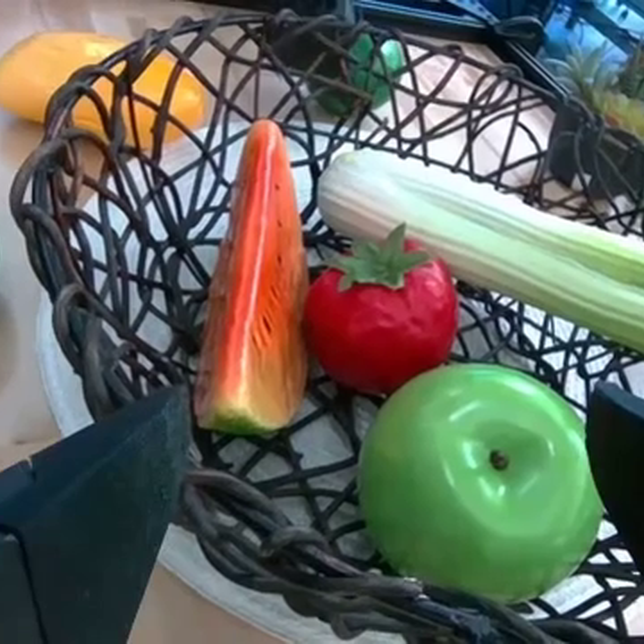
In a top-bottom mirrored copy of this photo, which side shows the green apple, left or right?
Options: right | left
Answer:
right
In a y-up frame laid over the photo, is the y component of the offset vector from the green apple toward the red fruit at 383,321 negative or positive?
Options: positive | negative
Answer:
positive
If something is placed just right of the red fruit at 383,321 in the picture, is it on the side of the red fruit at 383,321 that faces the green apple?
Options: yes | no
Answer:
yes
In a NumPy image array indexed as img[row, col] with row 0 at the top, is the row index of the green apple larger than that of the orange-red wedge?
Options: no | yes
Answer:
yes
